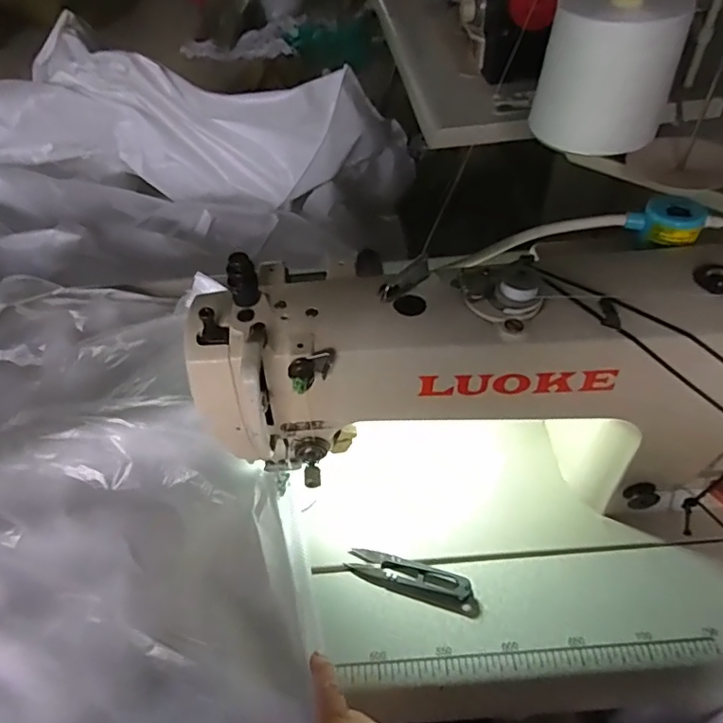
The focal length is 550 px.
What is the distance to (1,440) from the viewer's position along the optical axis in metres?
0.473

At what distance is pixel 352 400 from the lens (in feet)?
1.231

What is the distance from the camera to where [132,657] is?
1.271 ft

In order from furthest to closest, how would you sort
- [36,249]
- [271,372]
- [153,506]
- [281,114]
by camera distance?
[281,114]
[36,249]
[153,506]
[271,372]

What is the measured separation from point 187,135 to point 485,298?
1120 millimetres

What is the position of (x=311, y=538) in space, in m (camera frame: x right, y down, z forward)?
(-0.045, 0.158, 0.488)

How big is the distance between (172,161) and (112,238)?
19.23 inches

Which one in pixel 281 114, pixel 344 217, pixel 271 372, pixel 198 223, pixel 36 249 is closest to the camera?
pixel 271 372

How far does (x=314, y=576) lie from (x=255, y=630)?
6.5 centimetres

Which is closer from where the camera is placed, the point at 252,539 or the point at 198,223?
the point at 252,539

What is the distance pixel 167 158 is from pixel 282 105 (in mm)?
341

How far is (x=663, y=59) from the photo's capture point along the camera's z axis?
66.0 cm

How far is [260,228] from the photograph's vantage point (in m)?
1.208

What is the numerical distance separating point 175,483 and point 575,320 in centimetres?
33.9

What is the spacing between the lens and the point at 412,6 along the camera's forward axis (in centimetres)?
165.2

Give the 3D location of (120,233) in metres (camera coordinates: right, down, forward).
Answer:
(-0.411, -0.218, 0.926)

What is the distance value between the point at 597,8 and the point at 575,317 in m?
0.516

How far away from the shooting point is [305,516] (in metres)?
0.503

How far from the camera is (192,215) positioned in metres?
1.048

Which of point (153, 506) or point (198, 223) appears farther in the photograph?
point (198, 223)

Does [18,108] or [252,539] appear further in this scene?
[18,108]

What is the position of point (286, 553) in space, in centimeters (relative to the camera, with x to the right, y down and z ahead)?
(-6.4, 16.3, 46.7)

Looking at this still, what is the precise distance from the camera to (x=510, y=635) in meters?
0.439
